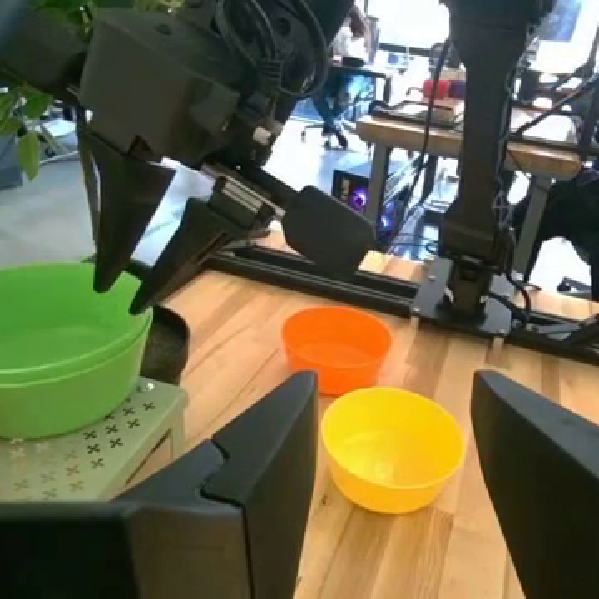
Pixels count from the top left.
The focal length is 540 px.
Imagine the robot picked up the yellow bowl located at (x=391, y=435) and placed it at the green mini bowl located at (x=40, y=408). Would it have moved the object closer to the camera or farther from the camera? -> closer
right or left: where does the yellow bowl located at (x=391, y=435) have to go to get to the green mini bowl located at (x=40, y=408)? -> left
In the image, which vertical direction moves the gripper away from the green mini bowl located at (x=40, y=408)? -> up
